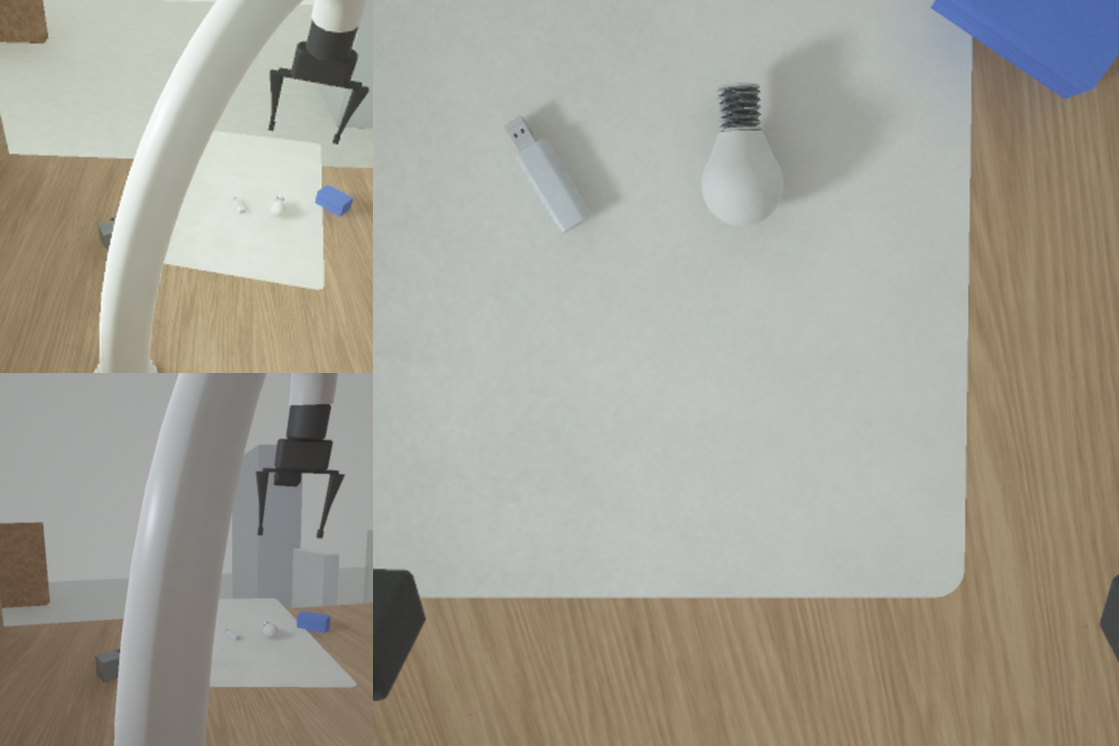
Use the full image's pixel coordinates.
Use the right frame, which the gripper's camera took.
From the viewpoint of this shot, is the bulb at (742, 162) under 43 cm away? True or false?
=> True.
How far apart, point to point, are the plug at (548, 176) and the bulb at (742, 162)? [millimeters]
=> The direct distance between the plug at (548, 176) and the bulb at (742, 162) works out to 84 mm.
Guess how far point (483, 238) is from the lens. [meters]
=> Measured from the camera, point (483, 238) is 0.326 m away.
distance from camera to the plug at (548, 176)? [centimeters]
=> The plug at (548, 176) sits 30.7 cm from the camera.
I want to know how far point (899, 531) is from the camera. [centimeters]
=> Point (899, 531) appears at a camera distance of 34.2 cm.
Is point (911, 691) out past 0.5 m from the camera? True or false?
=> False.
